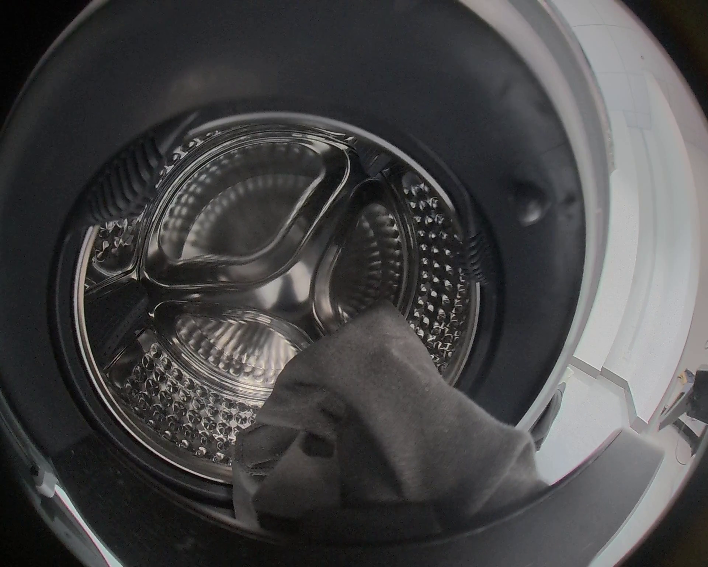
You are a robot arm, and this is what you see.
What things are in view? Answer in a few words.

A washing machine with a metal drum, and a piece of cloth

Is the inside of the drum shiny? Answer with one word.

Yes

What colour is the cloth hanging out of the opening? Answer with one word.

Grey

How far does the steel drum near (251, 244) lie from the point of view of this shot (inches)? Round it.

10 inches.

